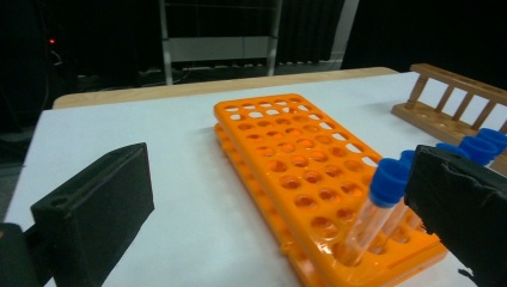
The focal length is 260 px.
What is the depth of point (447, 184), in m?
0.072
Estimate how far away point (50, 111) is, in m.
0.353
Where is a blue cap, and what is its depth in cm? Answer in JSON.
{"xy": [390, 179], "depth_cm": 11.0}
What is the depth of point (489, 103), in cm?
36.2
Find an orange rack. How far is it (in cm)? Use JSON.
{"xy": [305, 164], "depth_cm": 23.8}
